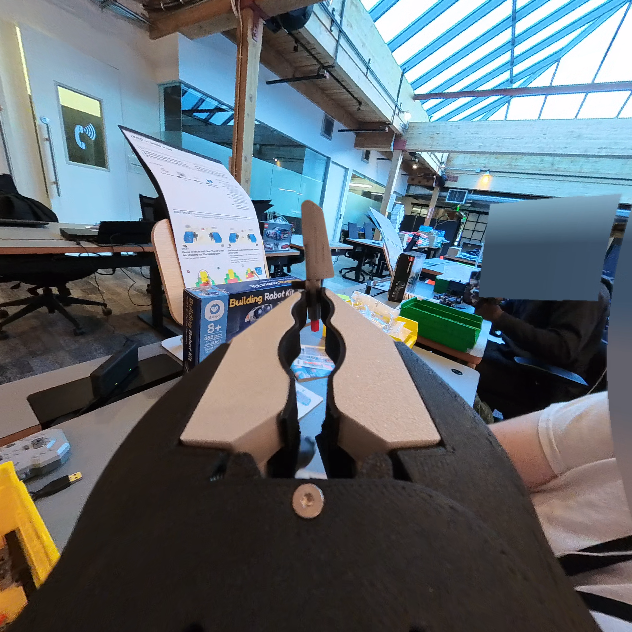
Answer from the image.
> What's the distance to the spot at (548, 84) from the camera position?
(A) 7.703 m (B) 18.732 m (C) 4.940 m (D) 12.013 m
C
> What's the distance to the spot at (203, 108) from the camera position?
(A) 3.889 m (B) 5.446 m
A
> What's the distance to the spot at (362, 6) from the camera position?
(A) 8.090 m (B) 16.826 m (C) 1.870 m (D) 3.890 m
D
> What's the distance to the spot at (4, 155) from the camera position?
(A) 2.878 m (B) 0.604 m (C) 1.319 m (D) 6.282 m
A
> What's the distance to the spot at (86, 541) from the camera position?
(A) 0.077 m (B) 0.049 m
B
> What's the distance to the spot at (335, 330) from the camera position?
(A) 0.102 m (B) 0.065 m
A
